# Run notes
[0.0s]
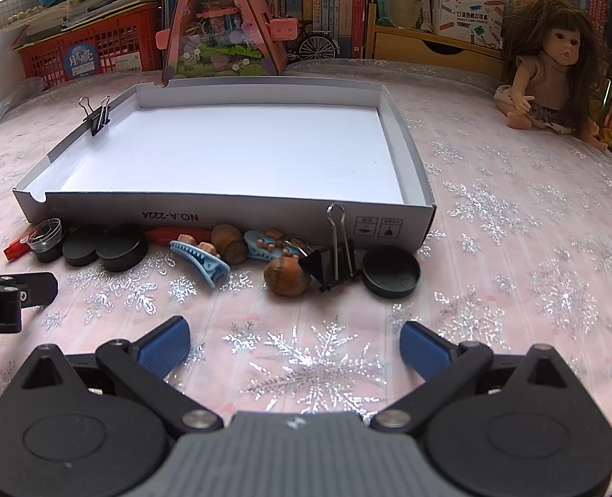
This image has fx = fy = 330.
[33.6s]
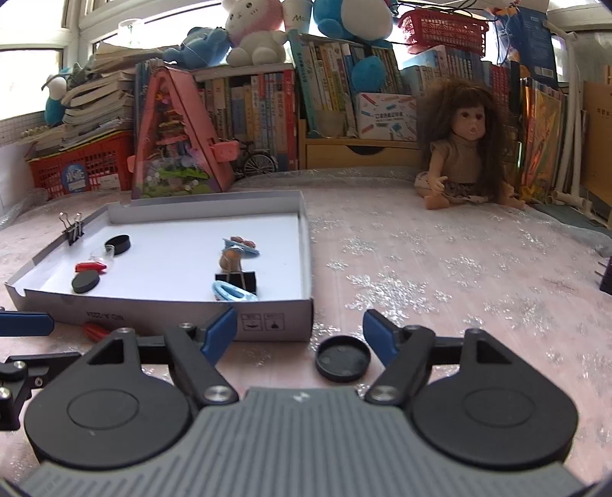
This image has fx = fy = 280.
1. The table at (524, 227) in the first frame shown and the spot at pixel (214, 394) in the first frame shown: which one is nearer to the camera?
spot at pixel (214, 394) in the first frame shown
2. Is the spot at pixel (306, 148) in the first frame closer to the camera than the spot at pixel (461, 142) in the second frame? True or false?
true
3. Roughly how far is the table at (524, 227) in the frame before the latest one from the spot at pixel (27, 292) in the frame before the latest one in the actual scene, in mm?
340
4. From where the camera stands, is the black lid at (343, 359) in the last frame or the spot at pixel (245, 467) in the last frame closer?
spot at pixel (245, 467) in the last frame
